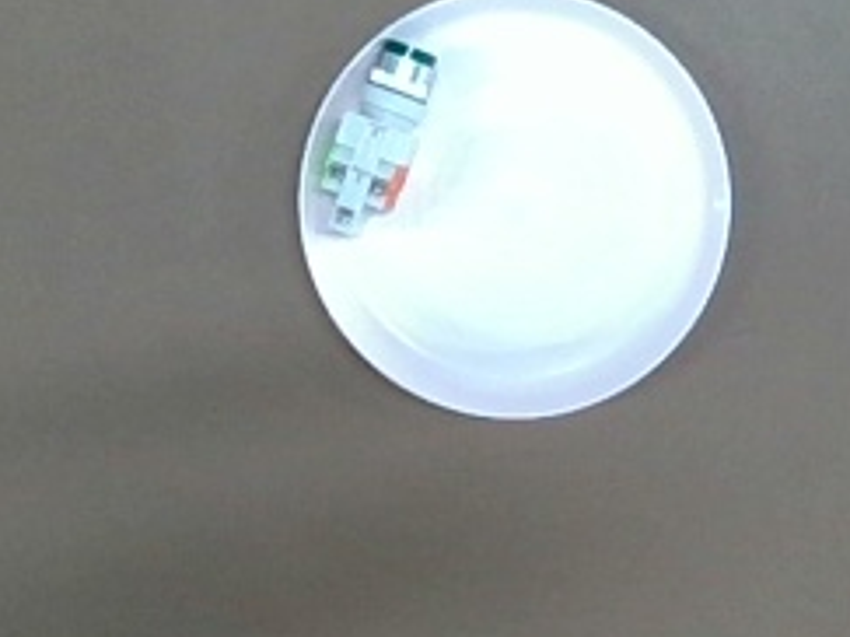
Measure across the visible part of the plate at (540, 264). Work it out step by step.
Actual size ~ 18.4 cm
Edge pixels: (299, 203), (729, 203)
Size in the image = 729 - 299 = 430 px
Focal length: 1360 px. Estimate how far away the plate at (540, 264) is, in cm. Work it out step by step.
Distance = focal length * actual size / size in the image = 1360 * 18.4 / 430 = 58.2 cm
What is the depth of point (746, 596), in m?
0.611
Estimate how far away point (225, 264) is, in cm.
59.6
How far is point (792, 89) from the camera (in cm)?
59.5
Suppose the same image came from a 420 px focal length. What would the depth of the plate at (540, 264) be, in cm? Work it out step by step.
Distance = focal length * actual size / size in the image = 420 * 18.4 / 430 = 18.0 cm
